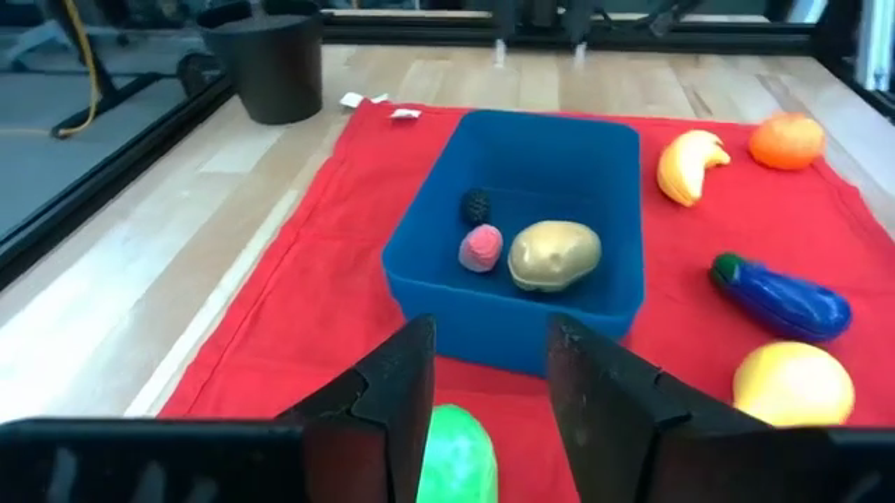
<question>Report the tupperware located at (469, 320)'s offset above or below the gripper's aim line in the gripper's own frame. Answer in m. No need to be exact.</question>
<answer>down 0.05 metres</answer>
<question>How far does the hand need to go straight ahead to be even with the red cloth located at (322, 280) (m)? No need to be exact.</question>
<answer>0.18 metres</answer>
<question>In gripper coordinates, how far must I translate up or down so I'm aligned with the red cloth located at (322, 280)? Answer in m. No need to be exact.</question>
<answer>down 0.06 metres</answer>
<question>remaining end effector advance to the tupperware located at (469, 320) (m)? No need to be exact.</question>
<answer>0.10 metres</answer>
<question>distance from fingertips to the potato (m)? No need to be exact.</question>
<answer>0.17 metres</answer>
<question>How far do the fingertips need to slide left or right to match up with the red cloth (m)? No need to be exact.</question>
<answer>left 0.10 metres</answer>
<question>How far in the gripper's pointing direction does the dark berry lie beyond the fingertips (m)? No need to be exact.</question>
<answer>0.23 metres</answer>
